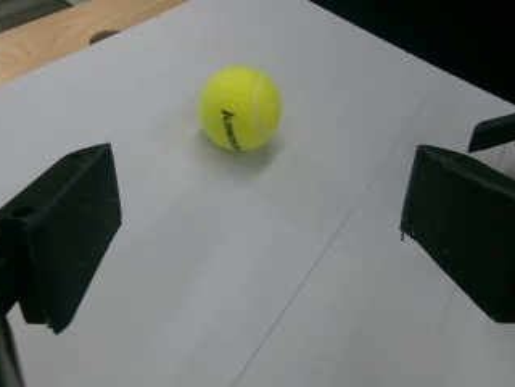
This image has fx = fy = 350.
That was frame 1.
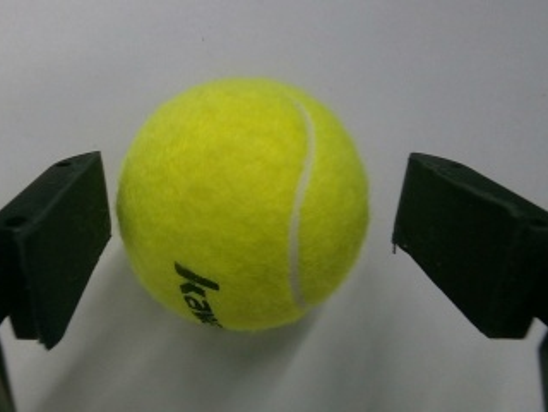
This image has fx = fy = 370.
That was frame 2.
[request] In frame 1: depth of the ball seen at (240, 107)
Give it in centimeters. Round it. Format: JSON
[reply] {"result_cm": 25}
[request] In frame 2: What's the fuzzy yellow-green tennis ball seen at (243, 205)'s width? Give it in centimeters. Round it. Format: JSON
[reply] {"result_cm": 5}
